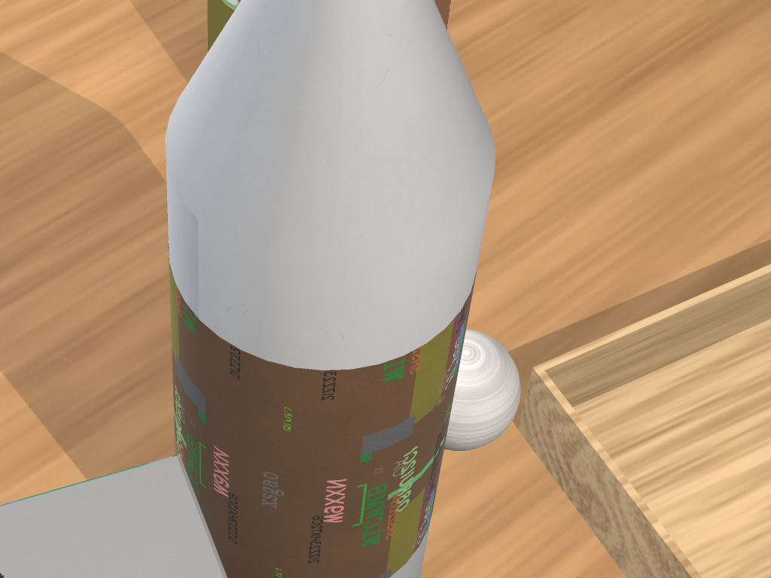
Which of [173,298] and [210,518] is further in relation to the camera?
[210,518]

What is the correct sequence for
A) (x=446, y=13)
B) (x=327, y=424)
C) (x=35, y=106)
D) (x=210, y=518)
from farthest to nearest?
(x=35, y=106), (x=446, y=13), (x=210, y=518), (x=327, y=424)

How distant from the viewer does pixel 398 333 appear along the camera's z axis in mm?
393

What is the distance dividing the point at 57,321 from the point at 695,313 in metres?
0.217

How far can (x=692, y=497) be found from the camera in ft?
1.833

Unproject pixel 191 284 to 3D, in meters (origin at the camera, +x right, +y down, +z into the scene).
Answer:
(-0.045, -0.001, 0.398)

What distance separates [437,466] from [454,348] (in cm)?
6.0

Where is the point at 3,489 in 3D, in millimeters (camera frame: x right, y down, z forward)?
(-122, 64, 544)

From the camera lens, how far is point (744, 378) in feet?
1.941

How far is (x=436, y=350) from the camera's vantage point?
411 mm

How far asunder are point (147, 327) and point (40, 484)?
0.071 meters

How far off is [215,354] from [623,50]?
341 millimetres

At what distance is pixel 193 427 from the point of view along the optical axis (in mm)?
443

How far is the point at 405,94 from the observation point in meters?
0.356

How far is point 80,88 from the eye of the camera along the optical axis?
0.660 m

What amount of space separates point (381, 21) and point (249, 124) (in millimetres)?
37

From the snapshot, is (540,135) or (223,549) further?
(540,135)

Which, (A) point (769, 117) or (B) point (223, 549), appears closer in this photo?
(B) point (223, 549)

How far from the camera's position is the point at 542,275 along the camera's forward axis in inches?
24.34

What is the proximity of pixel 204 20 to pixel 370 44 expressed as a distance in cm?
35.5

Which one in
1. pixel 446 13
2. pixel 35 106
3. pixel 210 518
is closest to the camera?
pixel 210 518

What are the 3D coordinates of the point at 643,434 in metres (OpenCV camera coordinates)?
(0.086, 0.049, 0.573)

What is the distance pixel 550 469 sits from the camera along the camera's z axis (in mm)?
562
